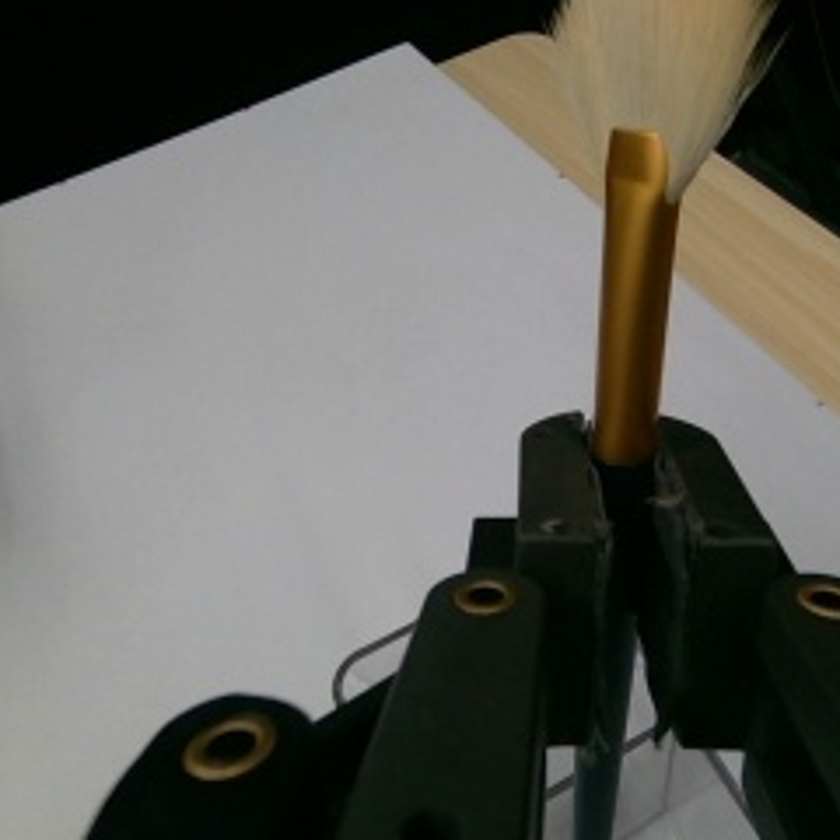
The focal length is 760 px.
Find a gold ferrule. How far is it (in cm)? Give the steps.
Location: (642, 218)
Opposite edges: (628, 464), (645, 136)
Size in the image = sqrt((645 - 628)^2 + (464 - 136)^2) = 328 px
Physical size: about 3.8 cm
Distance from the camera = focal length * physical size / size in the image = 760 * 3.8 / 328 = 8.8 cm
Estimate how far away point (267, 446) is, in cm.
33.3
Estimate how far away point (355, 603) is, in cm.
28.2
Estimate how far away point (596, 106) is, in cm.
8.1
